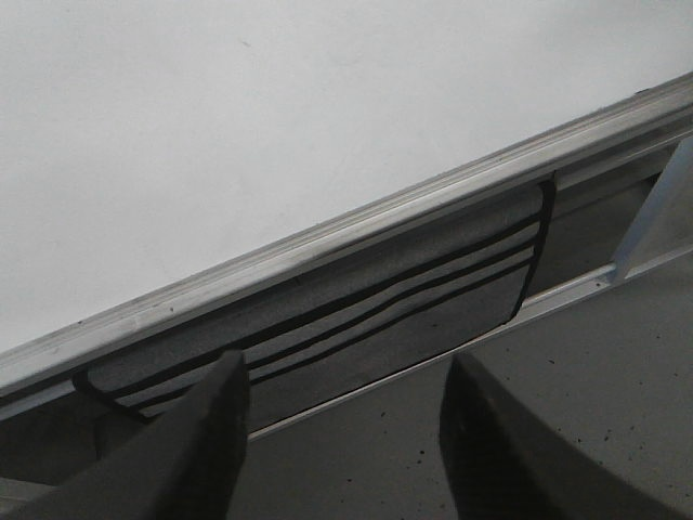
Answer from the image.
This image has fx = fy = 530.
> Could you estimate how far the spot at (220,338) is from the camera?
Roughly 42.0 centimeters.
